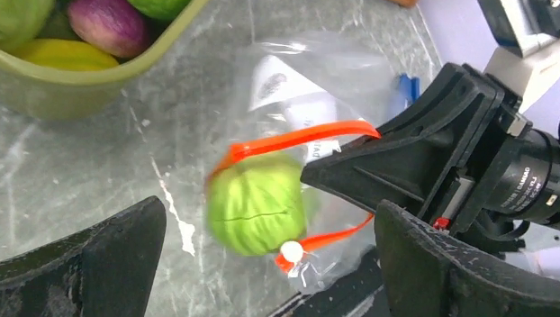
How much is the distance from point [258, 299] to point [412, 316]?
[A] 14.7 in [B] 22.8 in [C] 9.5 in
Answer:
[A]
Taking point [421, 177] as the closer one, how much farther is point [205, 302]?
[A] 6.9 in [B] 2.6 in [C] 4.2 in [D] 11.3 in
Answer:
[A]
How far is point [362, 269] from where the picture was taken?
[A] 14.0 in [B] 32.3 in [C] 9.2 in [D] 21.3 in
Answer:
[D]
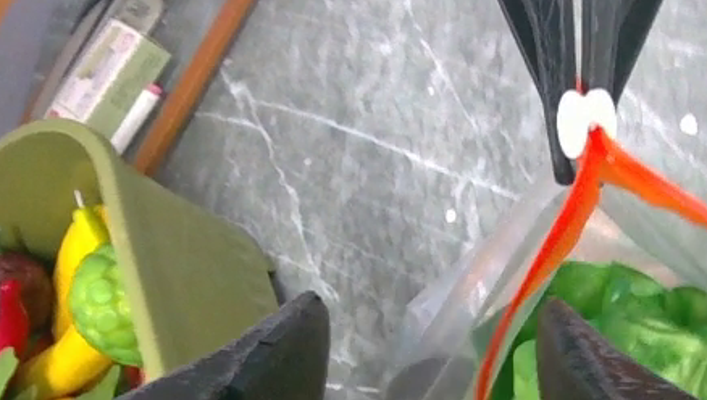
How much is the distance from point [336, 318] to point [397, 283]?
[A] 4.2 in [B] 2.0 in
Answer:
[B]
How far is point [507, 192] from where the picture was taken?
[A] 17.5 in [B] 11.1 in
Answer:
[A]
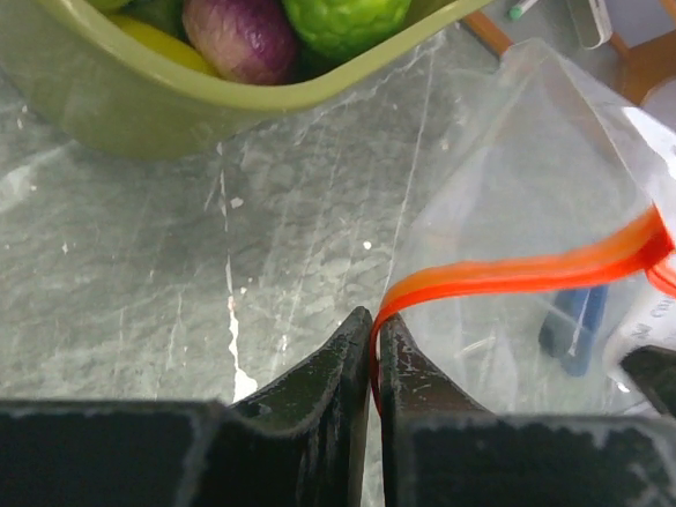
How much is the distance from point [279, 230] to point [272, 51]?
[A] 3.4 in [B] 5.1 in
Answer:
[B]
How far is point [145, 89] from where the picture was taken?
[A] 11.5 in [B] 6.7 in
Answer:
[B]
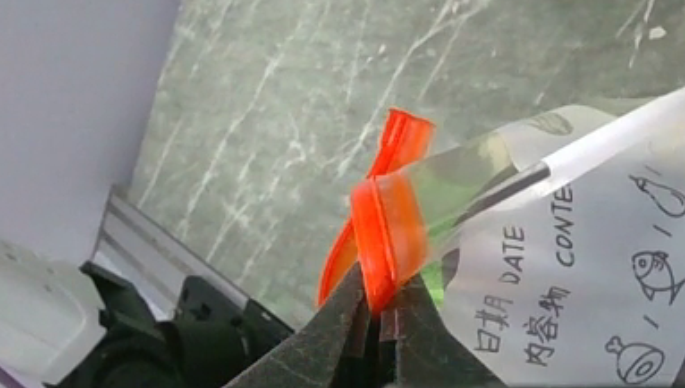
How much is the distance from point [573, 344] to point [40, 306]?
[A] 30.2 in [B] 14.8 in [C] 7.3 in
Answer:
[B]
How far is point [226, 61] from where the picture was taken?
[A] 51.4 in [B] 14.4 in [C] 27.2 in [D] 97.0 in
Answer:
[C]
